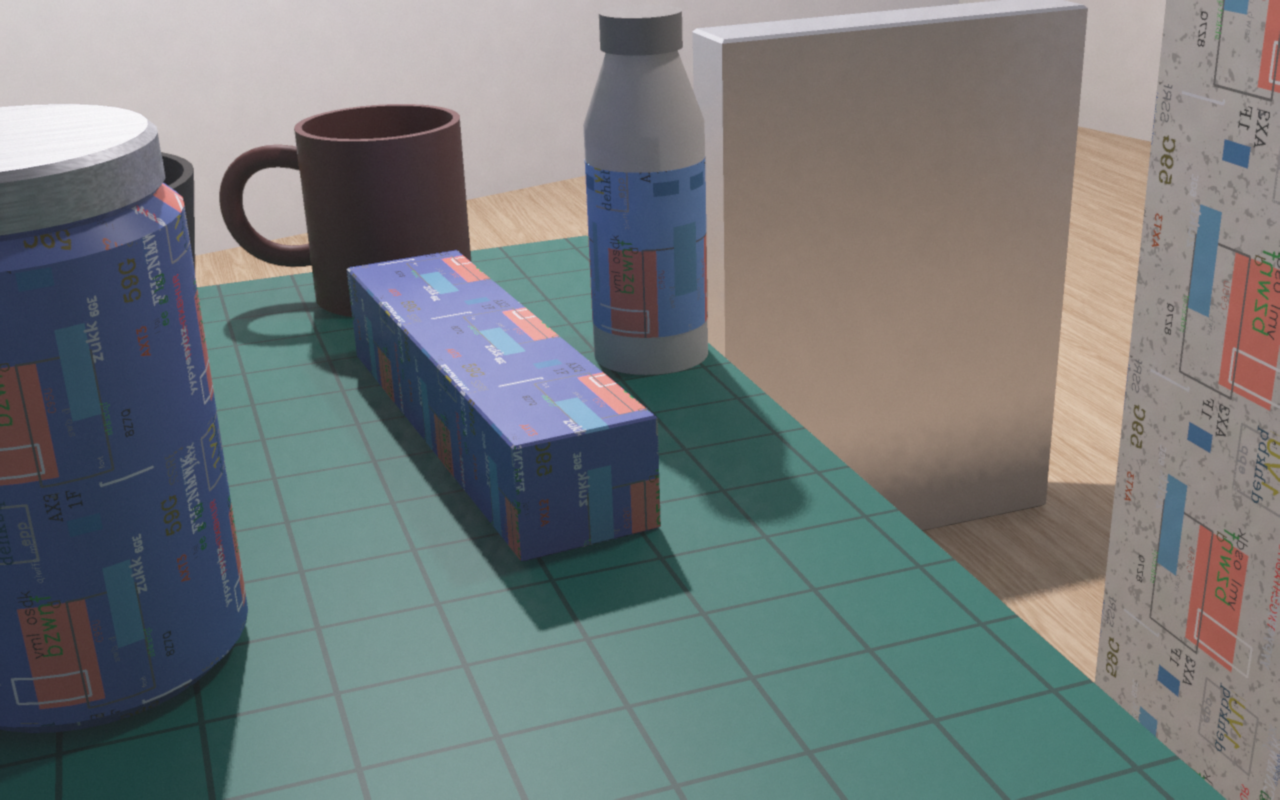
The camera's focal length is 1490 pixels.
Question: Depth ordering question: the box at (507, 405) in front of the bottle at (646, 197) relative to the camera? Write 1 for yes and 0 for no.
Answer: 1

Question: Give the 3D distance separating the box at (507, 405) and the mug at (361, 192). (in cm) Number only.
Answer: 20.0

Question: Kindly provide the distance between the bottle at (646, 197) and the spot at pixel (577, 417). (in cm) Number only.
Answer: 12.9

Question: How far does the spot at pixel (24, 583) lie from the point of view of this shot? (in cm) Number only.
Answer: 34.1

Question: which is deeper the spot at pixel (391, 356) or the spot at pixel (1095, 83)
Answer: spot at pixel (1095, 83)

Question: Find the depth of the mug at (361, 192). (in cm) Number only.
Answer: 61.0

